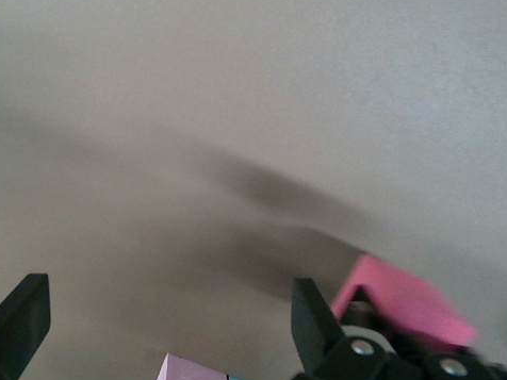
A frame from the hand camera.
If a scanner swept across the photo starting from its left edge, which would it reach first, the light pink block near (x=191, y=376) or the held pink block near (x=402, y=303)?
Answer:
the light pink block
After a 180-degree roll of the camera about its lens axis, is the held pink block near (x=402, y=303) pictured to the right or left of the light pink block near (x=191, y=376)?
Answer:
left
In 'the held pink block near (x=402, y=303) is ___ the camera than the light pink block near (x=191, y=376)', which phrase, farther from or closer to, would make the sentence wrong?
Answer:
farther from
